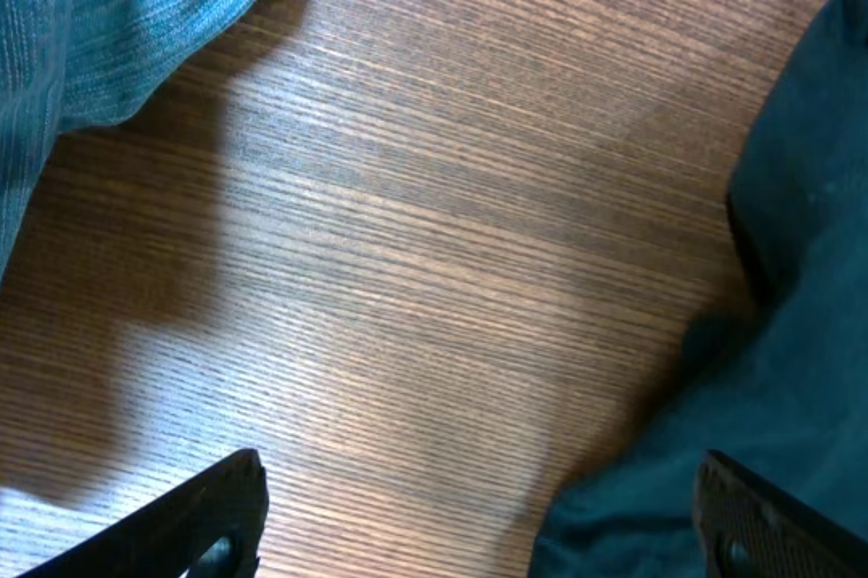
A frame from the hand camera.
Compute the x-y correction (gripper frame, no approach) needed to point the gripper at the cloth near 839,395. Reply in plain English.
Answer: It's 0.118 metres right and 0.034 metres down in the gripper's frame.
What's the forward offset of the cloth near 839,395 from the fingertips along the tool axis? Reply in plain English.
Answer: The cloth near 839,395 is 0.067 metres ahead.
